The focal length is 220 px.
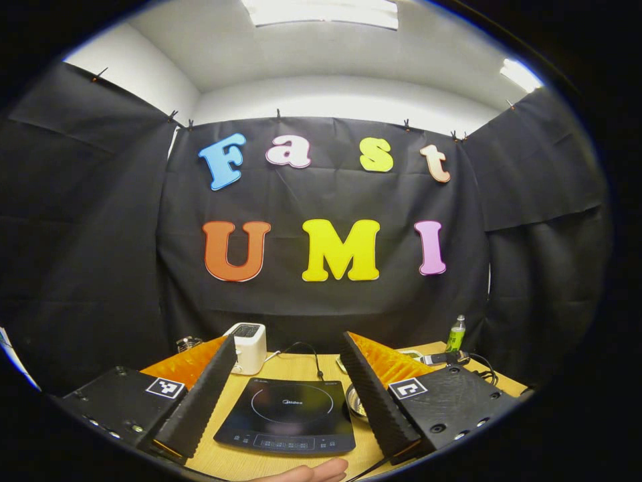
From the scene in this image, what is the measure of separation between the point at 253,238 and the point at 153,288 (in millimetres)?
576

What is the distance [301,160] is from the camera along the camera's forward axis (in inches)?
40.70

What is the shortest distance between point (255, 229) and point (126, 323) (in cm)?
79.8

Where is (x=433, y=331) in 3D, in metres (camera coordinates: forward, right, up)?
(0.962, 0.637, -0.547)

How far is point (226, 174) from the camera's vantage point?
3.186 feet

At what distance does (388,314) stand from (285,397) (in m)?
0.678

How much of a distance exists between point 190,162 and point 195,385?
1.244 meters

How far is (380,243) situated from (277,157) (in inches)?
28.16

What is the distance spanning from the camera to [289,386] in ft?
1.543

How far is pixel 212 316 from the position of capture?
84.8cm

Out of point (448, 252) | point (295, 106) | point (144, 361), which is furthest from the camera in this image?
point (295, 106)

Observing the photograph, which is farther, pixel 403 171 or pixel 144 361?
pixel 403 171

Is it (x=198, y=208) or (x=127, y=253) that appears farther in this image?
(x=198, y=208)

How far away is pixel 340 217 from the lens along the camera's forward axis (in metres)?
1.005

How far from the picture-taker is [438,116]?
1276mm

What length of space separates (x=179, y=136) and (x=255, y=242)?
92.9 centimetres

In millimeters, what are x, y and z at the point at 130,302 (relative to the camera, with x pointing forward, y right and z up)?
(617, -818, -309)

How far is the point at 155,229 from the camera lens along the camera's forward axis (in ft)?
2.693

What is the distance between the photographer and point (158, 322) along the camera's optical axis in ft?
2.435

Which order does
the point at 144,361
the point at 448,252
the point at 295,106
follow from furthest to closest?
the point at 295,106
the point at 448,252
the point at 144,361

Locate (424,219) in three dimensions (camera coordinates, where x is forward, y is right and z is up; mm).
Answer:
(1049, 557, 132)

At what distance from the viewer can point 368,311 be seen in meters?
0.936
